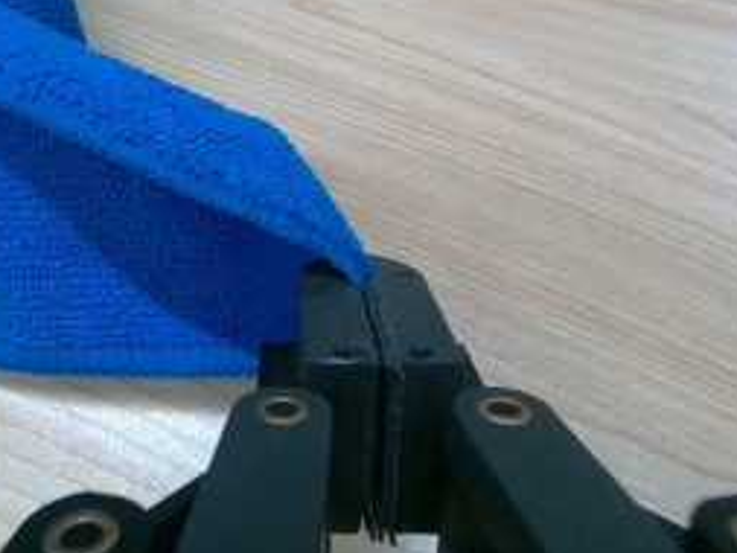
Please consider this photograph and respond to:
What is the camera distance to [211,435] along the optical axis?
123 mm

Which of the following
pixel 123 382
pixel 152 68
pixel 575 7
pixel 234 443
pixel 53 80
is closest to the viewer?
pixel 234 443

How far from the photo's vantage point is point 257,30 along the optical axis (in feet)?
0.626

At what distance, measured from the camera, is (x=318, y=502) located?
56mm

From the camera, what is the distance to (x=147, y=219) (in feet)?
0.367

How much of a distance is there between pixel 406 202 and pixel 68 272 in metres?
0.081

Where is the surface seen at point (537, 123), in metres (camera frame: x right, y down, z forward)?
(0.045, -0.041, 0.174)

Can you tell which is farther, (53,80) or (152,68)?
(152,68)

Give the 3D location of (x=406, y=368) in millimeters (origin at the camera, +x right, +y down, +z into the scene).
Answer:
(4, 11, 77)

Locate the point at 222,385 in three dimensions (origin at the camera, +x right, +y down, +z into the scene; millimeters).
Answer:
(-27, 20, 114)

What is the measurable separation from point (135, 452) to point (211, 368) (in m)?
0.028

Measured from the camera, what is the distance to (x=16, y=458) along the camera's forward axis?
11.9cm

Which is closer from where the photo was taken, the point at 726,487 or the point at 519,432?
the point at 519,432

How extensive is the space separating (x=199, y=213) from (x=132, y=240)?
1.4 centimetres

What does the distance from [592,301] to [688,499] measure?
0.043m

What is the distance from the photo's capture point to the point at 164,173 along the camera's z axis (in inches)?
3.52

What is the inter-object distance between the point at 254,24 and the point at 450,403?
15.7 centimetres

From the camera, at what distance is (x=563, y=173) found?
16.6 cm

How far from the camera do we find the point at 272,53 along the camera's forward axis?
185 mm

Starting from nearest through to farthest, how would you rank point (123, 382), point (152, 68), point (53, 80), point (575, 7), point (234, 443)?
1. point (234, 443)
2. point (53, 80)
3. point (123, 382)
4. point (152, 68)
5. point (575, 7)

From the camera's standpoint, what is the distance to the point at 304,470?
0.061m

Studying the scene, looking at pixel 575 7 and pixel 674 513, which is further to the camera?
pixel 575 7
